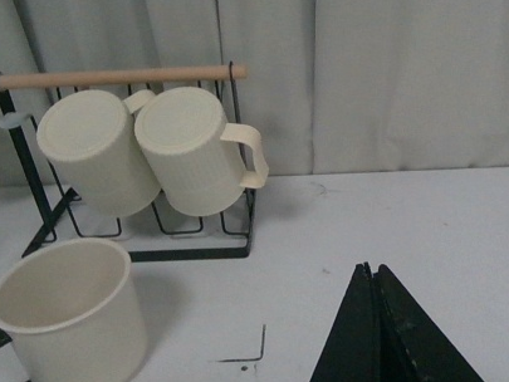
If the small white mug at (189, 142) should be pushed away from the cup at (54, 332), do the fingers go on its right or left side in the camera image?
left
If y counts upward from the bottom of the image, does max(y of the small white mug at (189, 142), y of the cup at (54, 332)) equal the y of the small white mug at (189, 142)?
yes
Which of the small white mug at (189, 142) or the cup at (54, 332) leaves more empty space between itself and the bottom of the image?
the small white mug
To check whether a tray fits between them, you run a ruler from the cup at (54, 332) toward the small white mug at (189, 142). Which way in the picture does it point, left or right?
right
